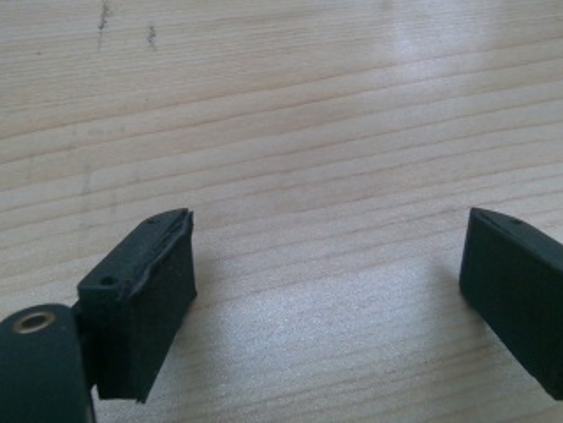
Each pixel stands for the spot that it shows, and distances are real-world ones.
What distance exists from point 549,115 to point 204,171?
12.2 cm

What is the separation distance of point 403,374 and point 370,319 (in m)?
0.015

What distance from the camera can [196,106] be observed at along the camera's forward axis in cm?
13.8

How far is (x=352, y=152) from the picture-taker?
127mm

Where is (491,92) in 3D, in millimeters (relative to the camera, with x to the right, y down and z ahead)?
(77, -44, 138)

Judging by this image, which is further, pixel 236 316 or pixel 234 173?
pixel 234 173

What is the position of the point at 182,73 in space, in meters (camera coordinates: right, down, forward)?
(-0.038, -0.053, 0.146)

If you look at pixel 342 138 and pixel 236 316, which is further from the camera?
pixel 342 138

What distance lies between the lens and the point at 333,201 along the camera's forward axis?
0.387 ft

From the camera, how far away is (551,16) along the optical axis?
158mm

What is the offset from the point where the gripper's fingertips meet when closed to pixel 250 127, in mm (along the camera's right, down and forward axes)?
(-22, -36, 19)

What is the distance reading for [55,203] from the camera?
12.0 cm

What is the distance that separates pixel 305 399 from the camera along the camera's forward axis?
9.3 centimetres

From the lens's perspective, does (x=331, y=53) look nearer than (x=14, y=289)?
No

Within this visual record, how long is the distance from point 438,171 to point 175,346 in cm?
9.5

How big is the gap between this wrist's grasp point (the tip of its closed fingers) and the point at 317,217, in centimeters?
0.6

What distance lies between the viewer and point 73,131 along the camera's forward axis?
13.4 centimetres

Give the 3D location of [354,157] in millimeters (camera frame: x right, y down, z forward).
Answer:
(24, -18, 125)

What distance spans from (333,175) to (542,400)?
8.1 centimetres

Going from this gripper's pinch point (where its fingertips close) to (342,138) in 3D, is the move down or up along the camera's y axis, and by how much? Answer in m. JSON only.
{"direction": "up", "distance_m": 0.032}

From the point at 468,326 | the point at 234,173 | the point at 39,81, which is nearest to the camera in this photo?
the point at 468,326

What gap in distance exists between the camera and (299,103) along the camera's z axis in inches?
5.40

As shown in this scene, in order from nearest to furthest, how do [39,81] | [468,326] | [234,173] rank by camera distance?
1. [468,326]
2. [234,173]
3. [39,81]

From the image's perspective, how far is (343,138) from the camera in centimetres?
12.9

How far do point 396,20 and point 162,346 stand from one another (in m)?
0.153

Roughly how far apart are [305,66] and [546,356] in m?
0.120

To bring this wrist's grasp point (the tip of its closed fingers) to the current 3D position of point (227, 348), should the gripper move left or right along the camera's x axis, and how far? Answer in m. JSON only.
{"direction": "left", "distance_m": 0.025}
